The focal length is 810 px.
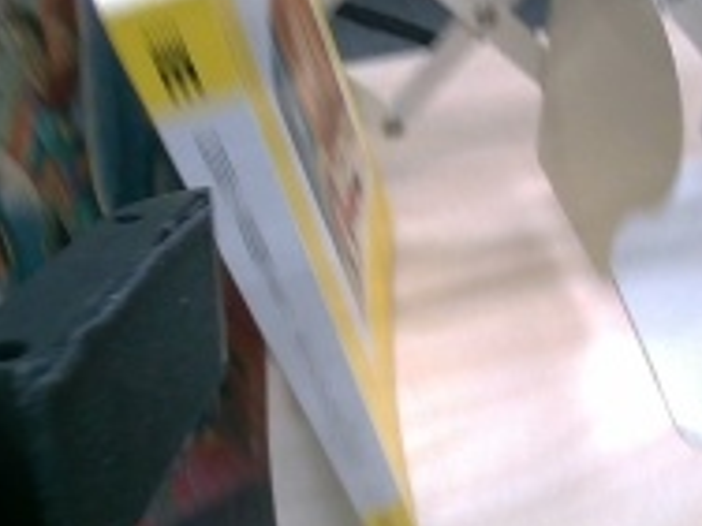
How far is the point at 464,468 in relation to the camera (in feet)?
0.964

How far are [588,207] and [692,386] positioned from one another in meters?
0.080

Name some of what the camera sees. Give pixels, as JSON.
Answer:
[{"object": "yellow book", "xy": [248, 117]}]

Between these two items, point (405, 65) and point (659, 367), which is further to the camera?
point (405, 65)

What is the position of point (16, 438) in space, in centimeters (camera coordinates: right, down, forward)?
(-2.5, 1.3, 6.7)

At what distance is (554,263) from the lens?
1.130 feet

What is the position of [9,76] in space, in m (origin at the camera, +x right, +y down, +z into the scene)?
(-0.077, -0.043, 0.196)

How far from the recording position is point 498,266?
1.139 ft

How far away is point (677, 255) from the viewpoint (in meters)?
0.338

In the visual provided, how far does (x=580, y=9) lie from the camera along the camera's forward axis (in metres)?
0.262

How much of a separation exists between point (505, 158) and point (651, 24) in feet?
0.570

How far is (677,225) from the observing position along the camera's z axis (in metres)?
0.348

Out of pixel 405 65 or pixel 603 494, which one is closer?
pixel 603 494

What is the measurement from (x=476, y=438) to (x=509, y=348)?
41 millimetres

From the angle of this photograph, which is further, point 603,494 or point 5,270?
point 603,494

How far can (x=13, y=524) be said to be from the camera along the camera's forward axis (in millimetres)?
70

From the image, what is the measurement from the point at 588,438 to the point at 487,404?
1.54 inches

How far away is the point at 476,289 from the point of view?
0.341 metres
